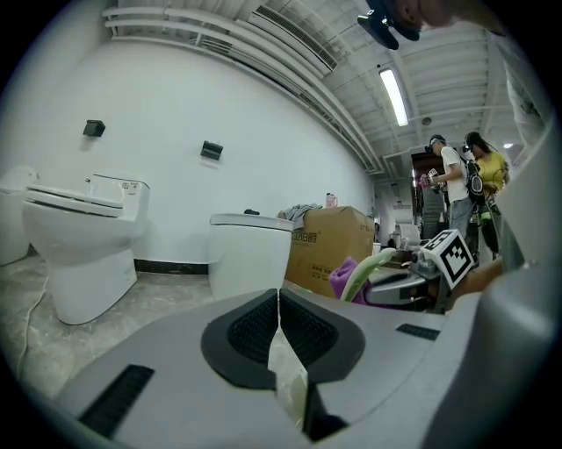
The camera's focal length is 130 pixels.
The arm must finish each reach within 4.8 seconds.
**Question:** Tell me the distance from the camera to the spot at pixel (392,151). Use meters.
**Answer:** 2.40 m.

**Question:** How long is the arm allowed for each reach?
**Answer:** 4.8 seconds

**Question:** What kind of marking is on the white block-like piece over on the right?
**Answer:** a black and white square code

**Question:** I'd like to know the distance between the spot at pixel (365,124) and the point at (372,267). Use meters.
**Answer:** 3.33 m.

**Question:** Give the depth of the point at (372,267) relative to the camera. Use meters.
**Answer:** 0.15 m.

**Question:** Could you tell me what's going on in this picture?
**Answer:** A fisheye view from a gripper shows a white-walled room with toilets along the wall, a cardboard box, and people standing on the right.

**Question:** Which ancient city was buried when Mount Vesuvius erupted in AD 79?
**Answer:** Pompeii

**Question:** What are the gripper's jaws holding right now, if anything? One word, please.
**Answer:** nothing

